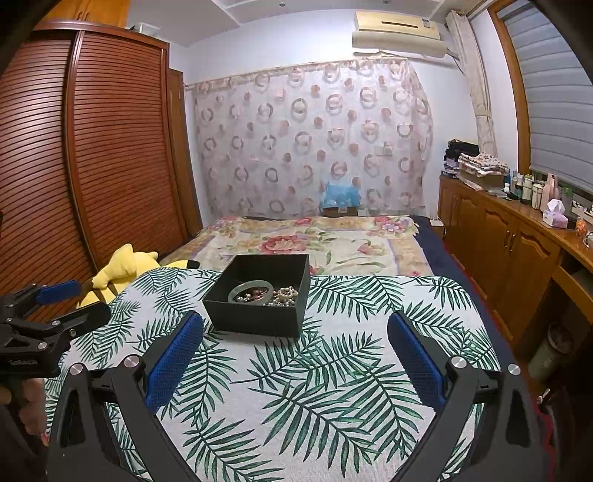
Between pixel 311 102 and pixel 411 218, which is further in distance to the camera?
pixel 311 102

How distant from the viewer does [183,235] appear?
140.2 cm

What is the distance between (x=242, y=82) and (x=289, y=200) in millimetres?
1315

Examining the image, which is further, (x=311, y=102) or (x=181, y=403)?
(x=311, y=102)

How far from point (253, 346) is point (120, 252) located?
69.6 centimetres

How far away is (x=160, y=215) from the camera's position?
117.6 centimetres

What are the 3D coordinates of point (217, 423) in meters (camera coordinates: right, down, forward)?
(-0.081, 0.181, 0.177)

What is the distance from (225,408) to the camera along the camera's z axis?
0.642ft

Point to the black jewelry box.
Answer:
[259,297]

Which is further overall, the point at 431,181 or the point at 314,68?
the point at 431,181

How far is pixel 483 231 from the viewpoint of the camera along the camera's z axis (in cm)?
113.5

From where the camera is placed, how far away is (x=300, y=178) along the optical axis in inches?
82.53

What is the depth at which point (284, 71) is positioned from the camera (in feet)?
5.43

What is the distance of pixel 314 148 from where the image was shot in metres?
1.95

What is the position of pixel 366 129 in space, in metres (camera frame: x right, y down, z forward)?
(0.640, -1.090, 1.782)

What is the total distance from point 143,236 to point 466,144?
2.48 metres

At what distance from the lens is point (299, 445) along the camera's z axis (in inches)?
6.12

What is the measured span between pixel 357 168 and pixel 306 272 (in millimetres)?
1897
